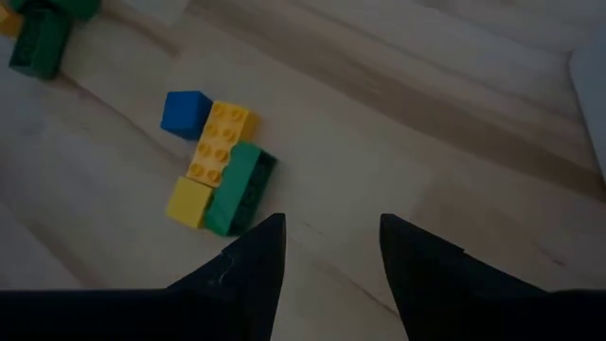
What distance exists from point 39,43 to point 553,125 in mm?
441

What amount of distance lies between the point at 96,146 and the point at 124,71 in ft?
0.250

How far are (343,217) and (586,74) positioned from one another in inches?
6.97

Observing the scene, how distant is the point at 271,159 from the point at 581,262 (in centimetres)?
20.2

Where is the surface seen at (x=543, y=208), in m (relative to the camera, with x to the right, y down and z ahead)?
(0.146, 0.022, 0.186)

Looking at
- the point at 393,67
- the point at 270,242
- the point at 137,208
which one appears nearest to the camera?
the point at 270,242

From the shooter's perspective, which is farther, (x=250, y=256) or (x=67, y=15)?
(x=67, y=15)

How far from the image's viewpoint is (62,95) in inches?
12.15

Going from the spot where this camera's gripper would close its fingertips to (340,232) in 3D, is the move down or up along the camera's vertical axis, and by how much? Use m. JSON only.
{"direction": "down", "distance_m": 0.024}

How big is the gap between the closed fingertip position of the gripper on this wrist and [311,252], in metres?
0.115

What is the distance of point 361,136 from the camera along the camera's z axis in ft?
0.733

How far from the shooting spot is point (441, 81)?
216 millimetres

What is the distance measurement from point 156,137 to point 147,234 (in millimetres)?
83

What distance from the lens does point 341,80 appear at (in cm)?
23.5

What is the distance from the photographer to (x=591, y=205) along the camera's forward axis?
7.12 inches

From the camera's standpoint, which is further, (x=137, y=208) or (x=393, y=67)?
(x=137, y=208)

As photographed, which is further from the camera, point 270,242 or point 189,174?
point 189,174

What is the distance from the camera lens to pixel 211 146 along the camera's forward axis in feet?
0.752

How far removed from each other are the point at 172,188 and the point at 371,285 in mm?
175

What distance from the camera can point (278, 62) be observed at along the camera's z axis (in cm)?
25.2

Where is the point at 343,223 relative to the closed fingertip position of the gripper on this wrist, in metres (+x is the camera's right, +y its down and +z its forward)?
(0.015, 0.017, 0.106)

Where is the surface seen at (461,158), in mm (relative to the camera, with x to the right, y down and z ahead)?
(103, -9, 204)

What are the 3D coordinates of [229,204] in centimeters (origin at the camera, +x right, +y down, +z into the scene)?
(-5.1, 2.1, 20.6)

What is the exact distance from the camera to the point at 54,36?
0.307m

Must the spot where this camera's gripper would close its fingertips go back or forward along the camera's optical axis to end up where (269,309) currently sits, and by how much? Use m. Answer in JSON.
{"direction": "back", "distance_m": 0.027}

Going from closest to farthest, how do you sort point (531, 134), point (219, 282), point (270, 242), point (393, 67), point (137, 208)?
point (219, 282) < point (270, 242) < point (531, 134) < point (393, 67) < point (137, 208)

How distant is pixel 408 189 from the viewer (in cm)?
20.9
